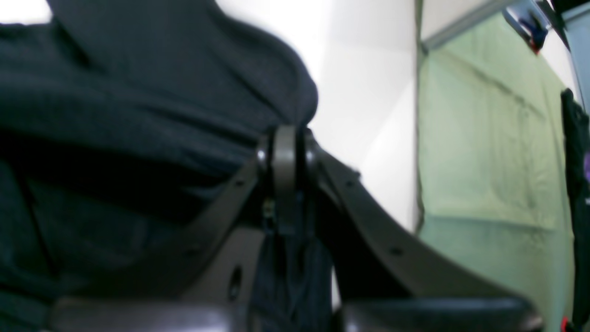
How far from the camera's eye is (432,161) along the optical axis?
0.325 meters

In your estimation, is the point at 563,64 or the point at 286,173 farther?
the point at 563,64

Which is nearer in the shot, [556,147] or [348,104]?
[348,104]

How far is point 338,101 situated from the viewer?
27.3 centimetres

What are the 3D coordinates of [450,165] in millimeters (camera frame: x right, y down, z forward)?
(210, -1, 344)

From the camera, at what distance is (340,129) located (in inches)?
10.58

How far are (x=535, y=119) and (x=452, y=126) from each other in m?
0.330

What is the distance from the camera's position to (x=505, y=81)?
1.552 ft

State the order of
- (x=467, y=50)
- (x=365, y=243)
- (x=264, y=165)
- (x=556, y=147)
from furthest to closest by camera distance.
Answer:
(x=556, y=147), (x=467, y=50), (x=264, y=165), (x=365, y=243)

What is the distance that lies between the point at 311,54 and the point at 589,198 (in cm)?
82.5

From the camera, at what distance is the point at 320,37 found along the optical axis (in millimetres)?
274

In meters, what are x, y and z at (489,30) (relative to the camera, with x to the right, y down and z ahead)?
(0.364, -0.256, 0.469)

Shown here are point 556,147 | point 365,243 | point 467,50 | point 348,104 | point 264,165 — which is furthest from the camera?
point 556,147

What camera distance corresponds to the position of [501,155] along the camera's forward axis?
42.5 cm

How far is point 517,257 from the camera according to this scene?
0.407 metres

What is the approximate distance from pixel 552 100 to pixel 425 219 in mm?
599

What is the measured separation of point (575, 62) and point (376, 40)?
0.870m

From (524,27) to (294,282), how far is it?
0.742m

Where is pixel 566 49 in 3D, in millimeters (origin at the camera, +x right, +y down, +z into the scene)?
(801, -348, 732)

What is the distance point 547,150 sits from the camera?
539 millimetres

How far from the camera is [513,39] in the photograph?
0.523 m

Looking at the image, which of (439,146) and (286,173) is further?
(439,146)

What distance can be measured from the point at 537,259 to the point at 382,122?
42.0 cm
